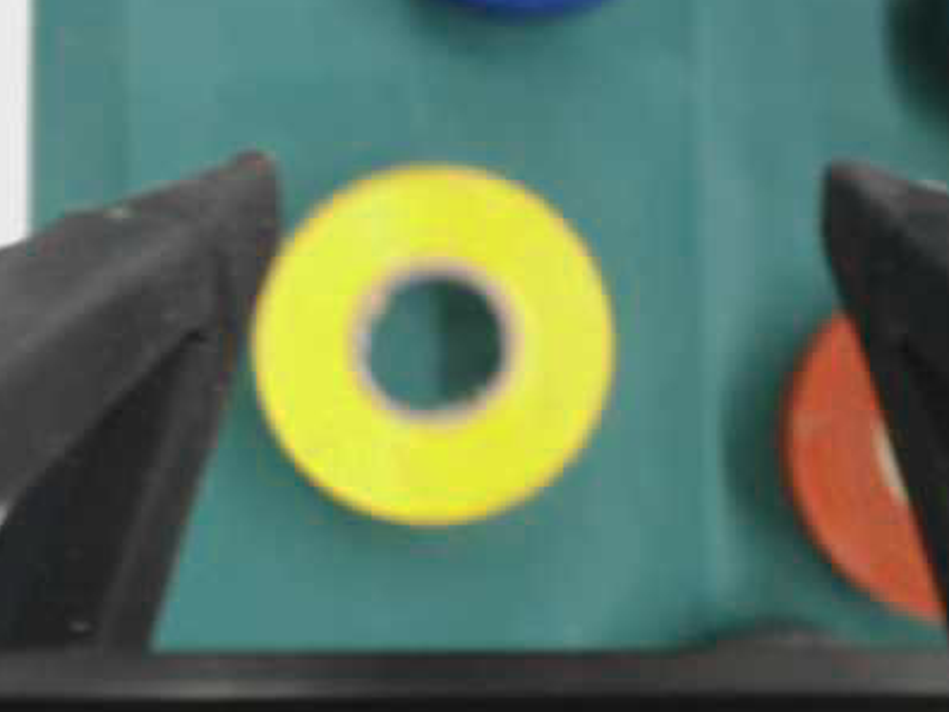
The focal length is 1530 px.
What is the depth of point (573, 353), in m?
0.323
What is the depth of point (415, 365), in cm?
34.0
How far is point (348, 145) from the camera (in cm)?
34.9
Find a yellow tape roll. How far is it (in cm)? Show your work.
Location: (415, 224)
Endpoints: (432, 166), (432, 523)
Size in the image = 523 − 166 = 357 px
Physical size ≈ 7.5 cm
Depth = focal length × physical size / size in the image = 1530 × 7.5 / 357 = 32.1 cm
